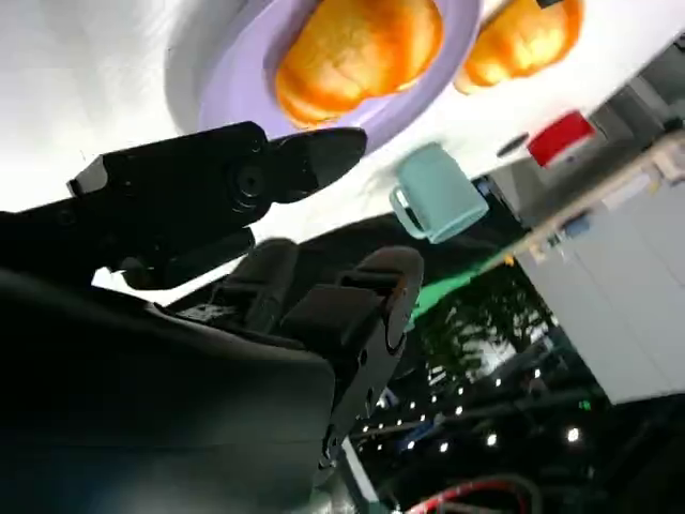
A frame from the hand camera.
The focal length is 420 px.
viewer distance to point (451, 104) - 0.414m
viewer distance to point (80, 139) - 0.221m
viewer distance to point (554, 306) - 2.608m
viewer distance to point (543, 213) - 1.991m
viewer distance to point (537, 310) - 3.767m
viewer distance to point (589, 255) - 2.263m
